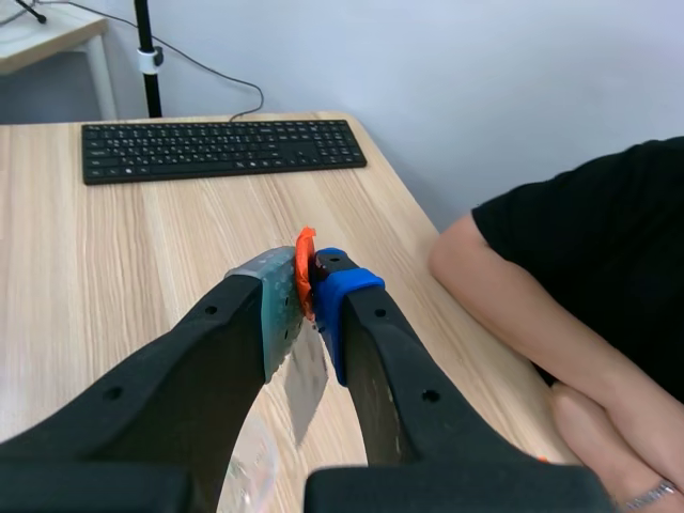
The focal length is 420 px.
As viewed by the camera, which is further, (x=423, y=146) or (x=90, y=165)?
(x=423, y=146)

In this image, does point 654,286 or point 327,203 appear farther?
point 327,203

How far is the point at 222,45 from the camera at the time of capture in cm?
77.8

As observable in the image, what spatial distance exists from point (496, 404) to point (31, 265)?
1.777ft

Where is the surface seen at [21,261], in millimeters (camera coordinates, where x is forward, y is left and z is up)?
(458, 363, -8)

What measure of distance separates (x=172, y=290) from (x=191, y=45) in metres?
0.557

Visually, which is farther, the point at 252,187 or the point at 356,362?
the point at 252,187

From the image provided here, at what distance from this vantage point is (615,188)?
442 millimetres

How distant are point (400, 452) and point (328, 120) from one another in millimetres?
726

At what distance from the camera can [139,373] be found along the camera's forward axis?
6.7 cm

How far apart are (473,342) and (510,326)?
0.180ft

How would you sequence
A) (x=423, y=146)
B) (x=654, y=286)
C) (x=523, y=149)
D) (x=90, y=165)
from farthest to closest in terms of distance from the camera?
(x=423, y=146) → (x=523, y=149) → (x=90, y=165) → (x=654, y=286)

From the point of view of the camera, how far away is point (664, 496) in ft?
1.245

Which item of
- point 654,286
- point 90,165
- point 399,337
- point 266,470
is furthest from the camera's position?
point 90,165

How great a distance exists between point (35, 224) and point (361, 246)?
15.83 inches

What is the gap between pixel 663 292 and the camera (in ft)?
1.364

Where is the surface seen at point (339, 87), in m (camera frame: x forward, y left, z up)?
(0.764, 0.017, 0.306)

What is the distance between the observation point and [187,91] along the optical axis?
87.1 cm

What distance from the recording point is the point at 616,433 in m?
0.416

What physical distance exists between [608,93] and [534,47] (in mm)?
134

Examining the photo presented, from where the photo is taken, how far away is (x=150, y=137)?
0.608 metres

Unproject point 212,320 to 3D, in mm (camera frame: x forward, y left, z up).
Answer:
(84, 28, -13)

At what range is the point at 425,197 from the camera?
86.0 cm
